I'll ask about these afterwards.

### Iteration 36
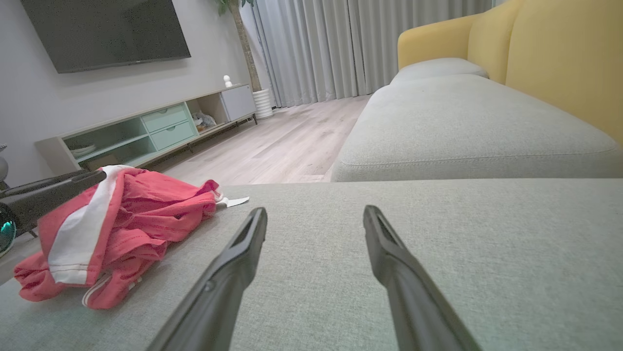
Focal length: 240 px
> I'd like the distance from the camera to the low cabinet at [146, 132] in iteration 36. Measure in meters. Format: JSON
{"value_m": 1.85}
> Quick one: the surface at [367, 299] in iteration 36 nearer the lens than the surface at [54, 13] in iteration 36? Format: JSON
{"value": true}

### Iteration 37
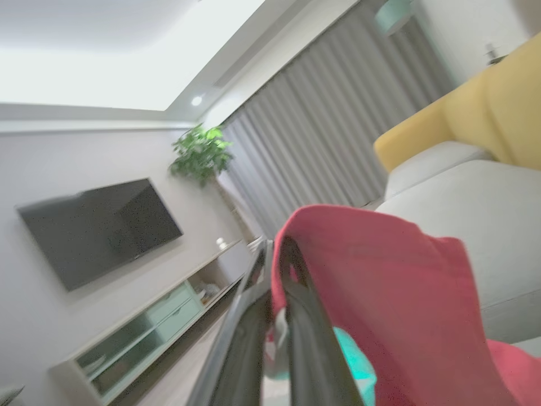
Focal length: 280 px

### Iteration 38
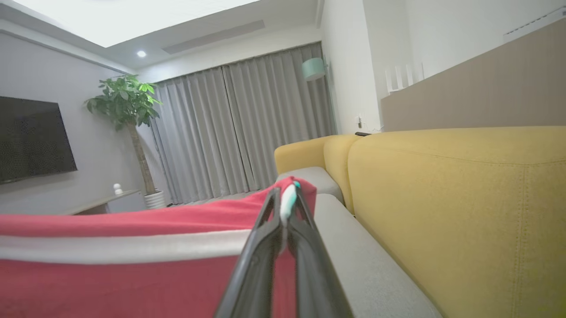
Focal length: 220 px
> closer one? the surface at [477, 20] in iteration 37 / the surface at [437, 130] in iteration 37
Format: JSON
{"value": "surface at [477, 20] in iteration 37"}
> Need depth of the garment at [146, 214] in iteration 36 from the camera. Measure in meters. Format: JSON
{"value_m": 0.28}
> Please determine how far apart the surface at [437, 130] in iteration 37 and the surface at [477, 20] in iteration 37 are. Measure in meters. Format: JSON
{"value_m": 0.83}
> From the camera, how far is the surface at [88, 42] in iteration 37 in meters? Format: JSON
{"value_m": 2.21}
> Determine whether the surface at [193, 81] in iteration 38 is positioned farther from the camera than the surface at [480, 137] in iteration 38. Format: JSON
{"value": true}
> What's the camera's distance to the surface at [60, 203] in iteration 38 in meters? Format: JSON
{"value_m": 2.01}
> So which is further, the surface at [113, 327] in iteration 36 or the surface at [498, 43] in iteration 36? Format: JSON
{"value": "surface at [498, 43] in iteration 36"}
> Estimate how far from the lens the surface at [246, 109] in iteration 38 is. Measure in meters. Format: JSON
{"value_m": 3.41}
